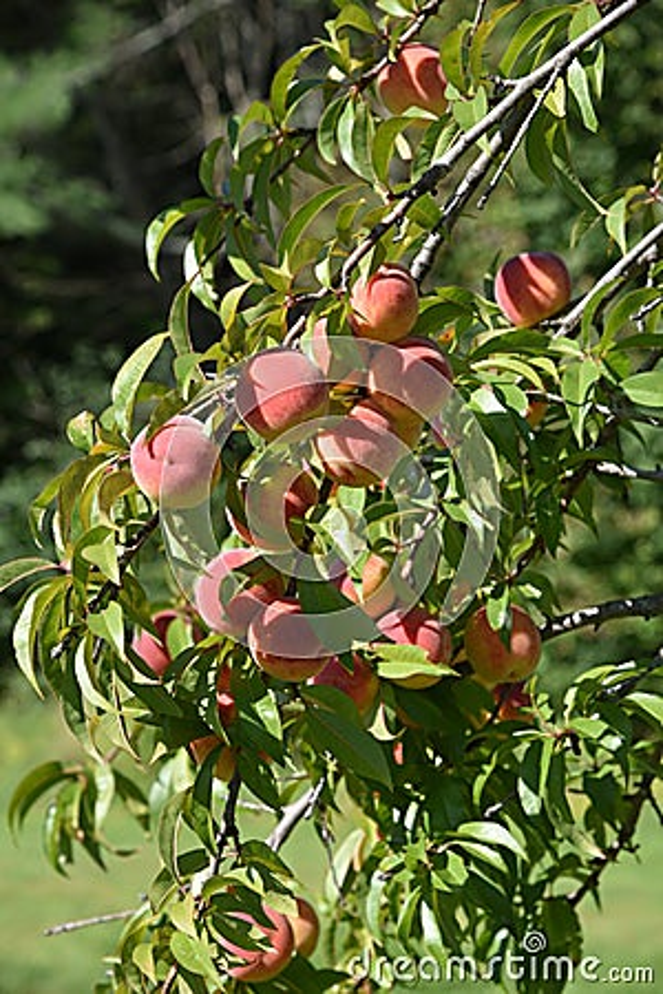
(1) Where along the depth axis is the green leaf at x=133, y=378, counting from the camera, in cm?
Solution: About 173.7 centimetres from the camera.
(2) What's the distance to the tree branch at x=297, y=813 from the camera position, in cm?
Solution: I'd say 200.9 centimetres.
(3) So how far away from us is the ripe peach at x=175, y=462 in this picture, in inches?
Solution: The depth is 63.4 inches.
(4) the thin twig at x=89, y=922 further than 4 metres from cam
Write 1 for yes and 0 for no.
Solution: 0
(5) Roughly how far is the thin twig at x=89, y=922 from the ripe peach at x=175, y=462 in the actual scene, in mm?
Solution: roughly 631 millimetres
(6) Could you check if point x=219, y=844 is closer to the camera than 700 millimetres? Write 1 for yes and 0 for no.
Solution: 0
